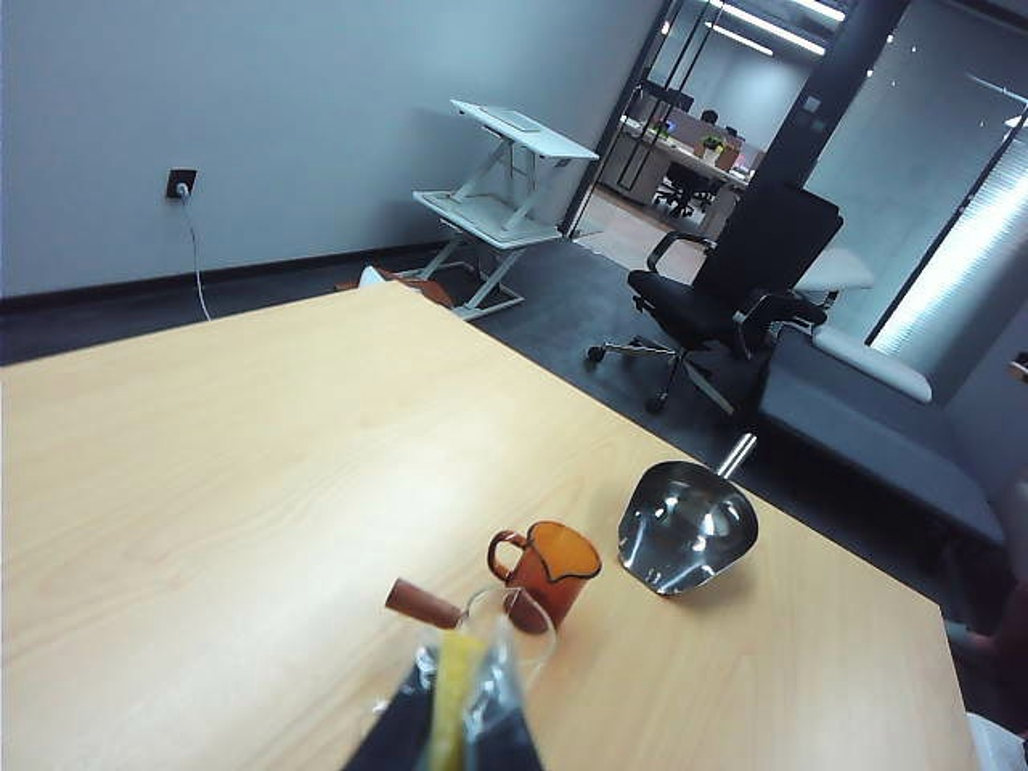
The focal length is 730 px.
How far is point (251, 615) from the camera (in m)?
0.447
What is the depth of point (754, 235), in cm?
337.7
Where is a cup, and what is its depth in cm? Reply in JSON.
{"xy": [558, 561], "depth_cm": 51.7}
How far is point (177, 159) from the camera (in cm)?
207.7
